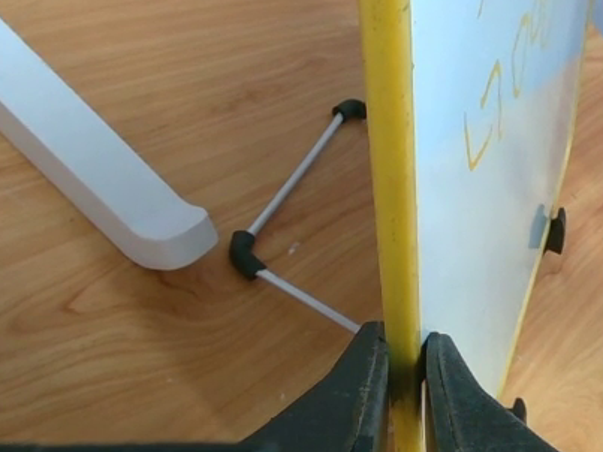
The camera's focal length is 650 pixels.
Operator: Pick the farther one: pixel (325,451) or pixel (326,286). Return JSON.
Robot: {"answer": "pixel (326,286)"}
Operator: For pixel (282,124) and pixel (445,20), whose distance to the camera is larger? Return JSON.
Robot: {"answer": "pixel (282,124)"}
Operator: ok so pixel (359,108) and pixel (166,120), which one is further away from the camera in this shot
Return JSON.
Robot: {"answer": "pixel (359,108)"}
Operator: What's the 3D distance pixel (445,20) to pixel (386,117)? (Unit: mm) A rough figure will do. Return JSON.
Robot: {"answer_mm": 22}
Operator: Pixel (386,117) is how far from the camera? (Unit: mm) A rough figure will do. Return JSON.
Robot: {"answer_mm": 97}
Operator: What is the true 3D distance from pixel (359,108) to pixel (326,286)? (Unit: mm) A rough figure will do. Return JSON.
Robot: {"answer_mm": 135}
